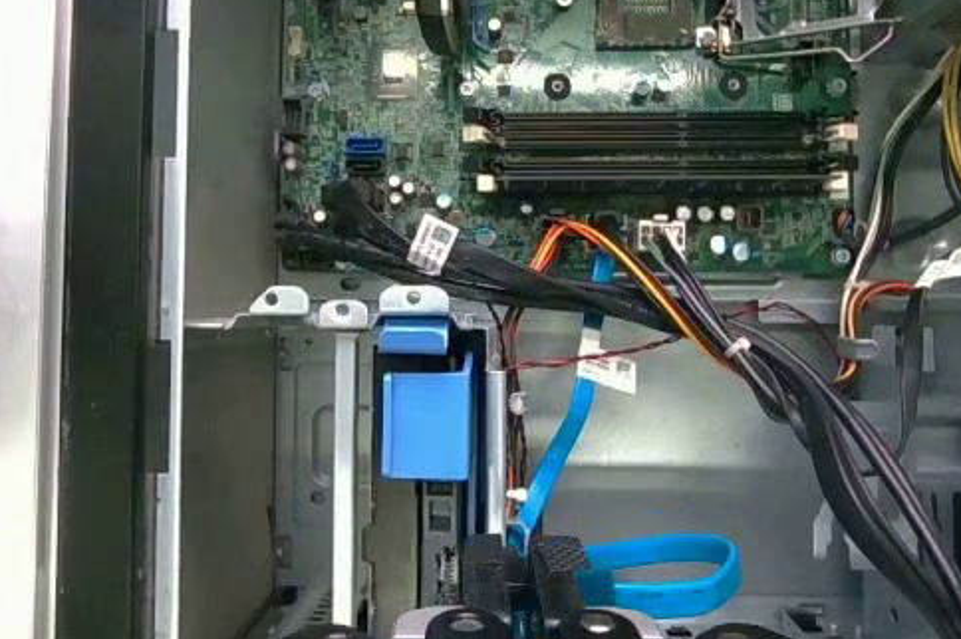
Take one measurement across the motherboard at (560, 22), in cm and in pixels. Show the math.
Physical size ≈ 23.8 cm
Opposite edges: (286, 14), (856, 31)
Size in pixels = √((856 − 286)² + (31 − 14)²) = 570 px
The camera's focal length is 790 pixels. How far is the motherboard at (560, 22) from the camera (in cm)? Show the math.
Distance from the camera = focal length × physical size / size in pixels = 790 × 23.8 / 570 = 33.0 cm
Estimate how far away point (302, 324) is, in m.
0.205
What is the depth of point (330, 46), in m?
0.345
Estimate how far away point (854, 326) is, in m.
0.306
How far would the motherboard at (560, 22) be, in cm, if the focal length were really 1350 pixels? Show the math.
Distance from the camera = focal length × physical size / size in pixels = 1350 × 23.8 / 570 = 56.4 cm
